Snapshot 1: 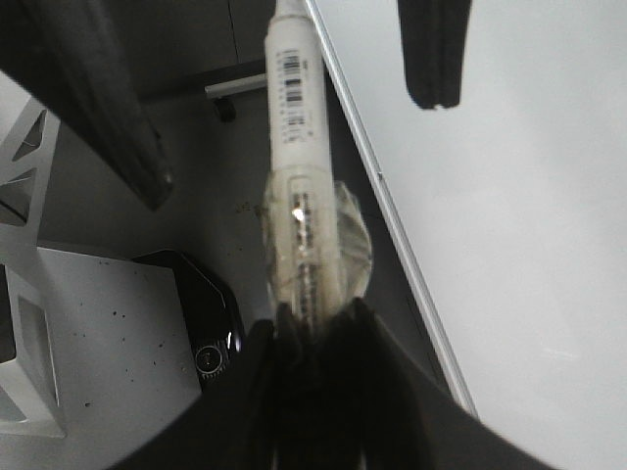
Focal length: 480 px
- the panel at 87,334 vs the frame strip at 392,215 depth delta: 5.5 in
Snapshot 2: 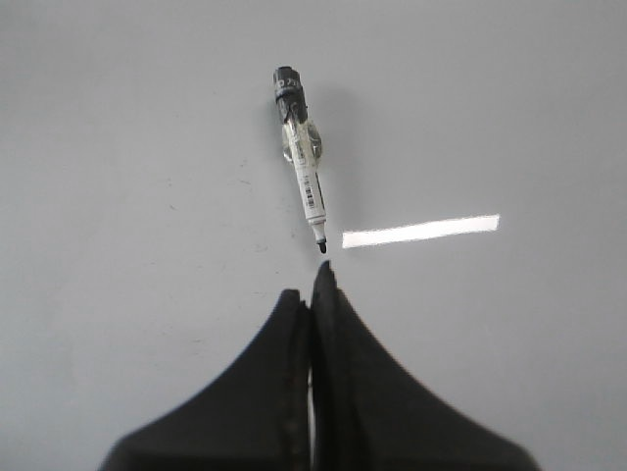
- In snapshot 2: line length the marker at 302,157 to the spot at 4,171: 8.8 in
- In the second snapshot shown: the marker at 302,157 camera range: 13.4 in
